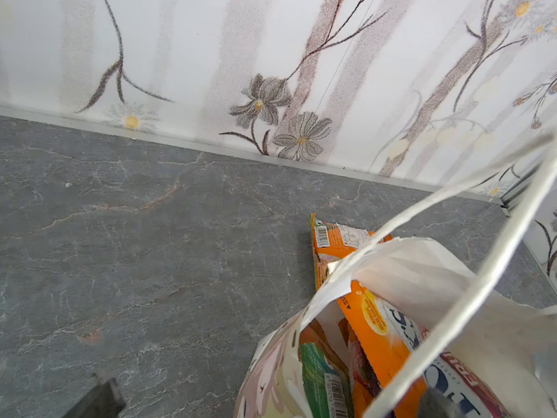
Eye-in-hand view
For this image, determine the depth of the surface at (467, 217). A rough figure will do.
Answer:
73cm
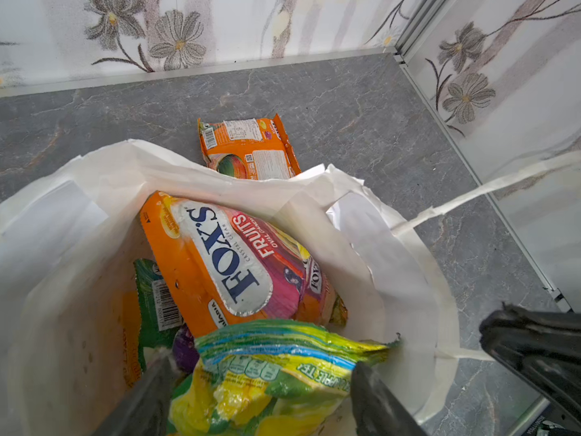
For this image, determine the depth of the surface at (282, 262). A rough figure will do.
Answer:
19cm
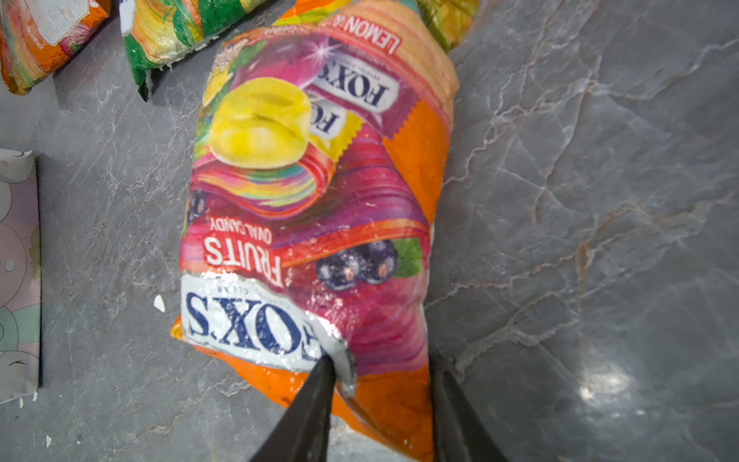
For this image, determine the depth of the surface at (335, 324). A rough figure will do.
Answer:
7cm
